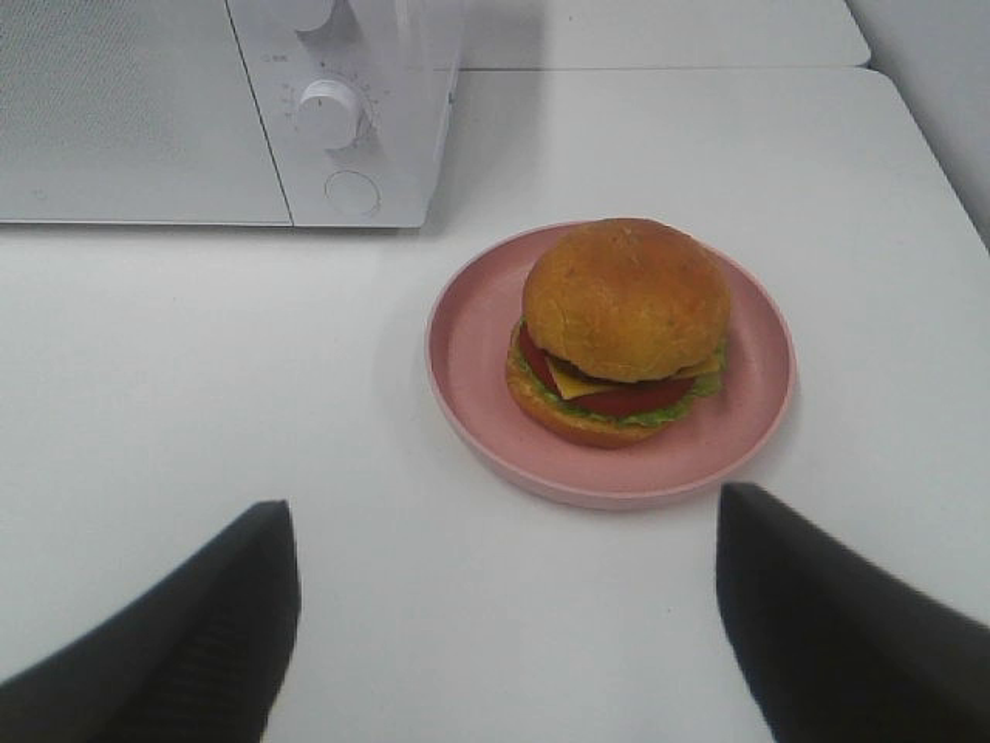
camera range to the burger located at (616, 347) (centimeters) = 36.9
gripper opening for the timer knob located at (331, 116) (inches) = 1.5
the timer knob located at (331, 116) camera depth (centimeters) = 45.2
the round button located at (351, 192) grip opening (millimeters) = 35
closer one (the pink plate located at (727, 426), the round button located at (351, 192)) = pink plate
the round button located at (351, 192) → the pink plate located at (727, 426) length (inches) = 11.0
